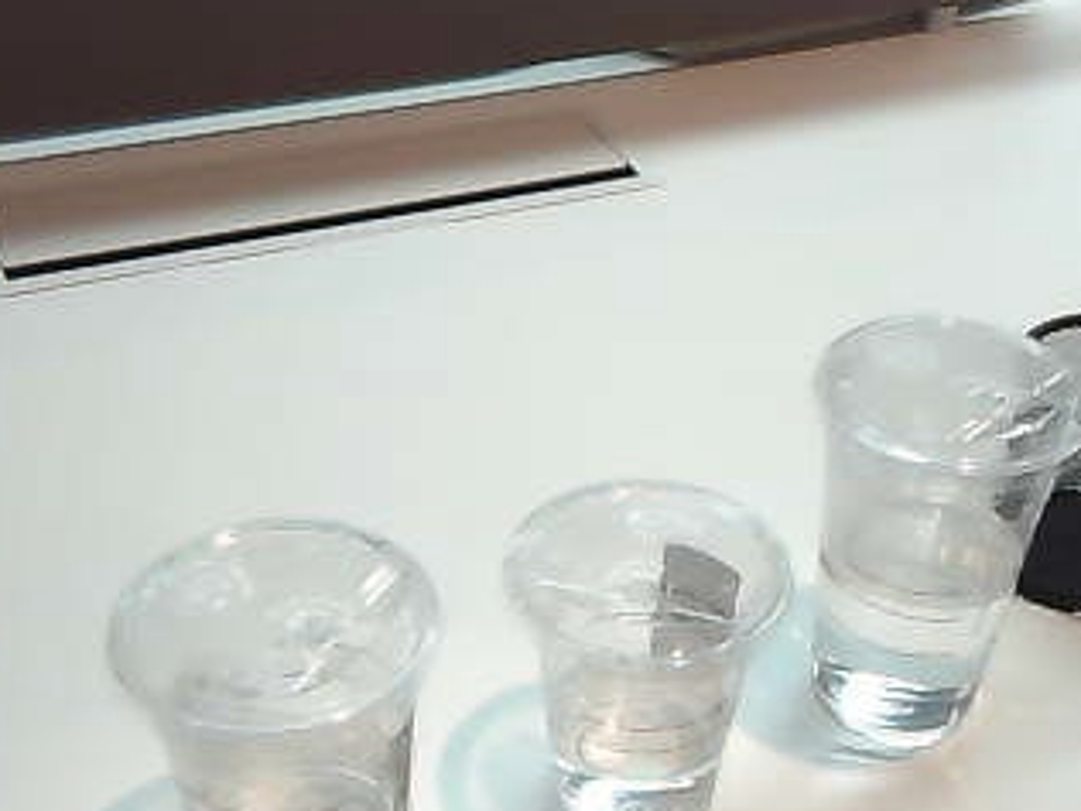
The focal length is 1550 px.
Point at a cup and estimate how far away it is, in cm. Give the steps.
Location: (275, 645)
Edges: (178, 783), (420, 677)
Apparent span = √((420 − 178)² + (783 − 677)²) = 264 px
Actual span ≈ 8.0 cm
Depth = focal length × actual span ÷ apparent span = 1550 × 8.0 ÷ 264 = 47.0 cm
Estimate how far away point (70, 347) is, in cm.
79.3
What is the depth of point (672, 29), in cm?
107.5
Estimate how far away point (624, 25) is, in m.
1.056
